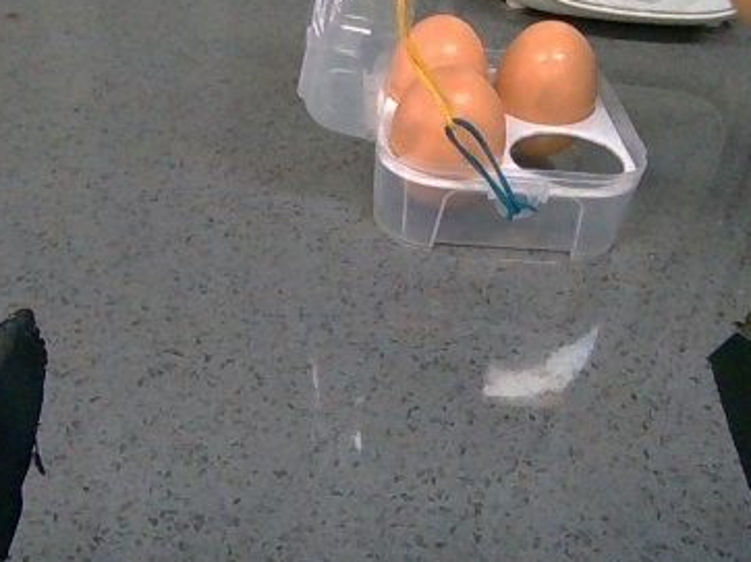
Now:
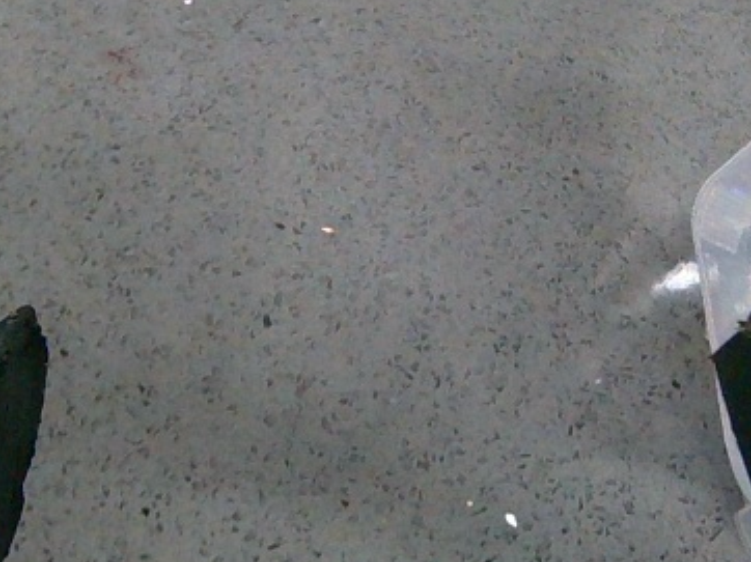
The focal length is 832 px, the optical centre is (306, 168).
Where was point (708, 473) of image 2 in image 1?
[355, 194]
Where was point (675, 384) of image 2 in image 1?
[341, 160]
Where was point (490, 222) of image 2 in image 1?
[225, 102]
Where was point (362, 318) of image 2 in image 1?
[123, 142]
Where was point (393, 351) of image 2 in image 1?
[142, 154]
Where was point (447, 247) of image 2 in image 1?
[191, 112]
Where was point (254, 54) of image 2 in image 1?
[75, 43]
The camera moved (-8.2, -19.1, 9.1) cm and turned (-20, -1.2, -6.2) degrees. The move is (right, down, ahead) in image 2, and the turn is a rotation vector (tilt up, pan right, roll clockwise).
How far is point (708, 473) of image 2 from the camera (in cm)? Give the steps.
In image 1: (355, 194)
Lens distortion: small
Corrected for the turn = (355, 194) rotated by (20, 1.2, 6.2) degrees = (389, -99)
Disparity in y = -99 − 473 = -572 px
Pixels from centre = -99 − 168 = -267 px
Depth = (focal length × move down − pixels from centre × move ahead) / disparity = (832 × (-19.1) − (-267) × 9.1) / (-572) = (-15891.2 − (-2429.7)) / (-572) = -13461.5 / (-572) = 23.5 cm
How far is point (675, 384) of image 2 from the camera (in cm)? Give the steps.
In image 1: (341, 160)
Lens distortion: small
Corrected for the turn = (341, 160) rotated by (20, 1.2, 6.2) degrees = (379, -138)
Disparity in y = -138 − 384 = -522 px
Pixels from centre = -138 − 168 = -306 px
Depth = (focal length × move down − pixels from centre × move ahead) / disparity = (832 × (-19.1) − (-306) × 9.1) / (-522) = (-15891.2 − (-2784.6)) / (-522) = -13106.6 / (-522) = 25.1 cm
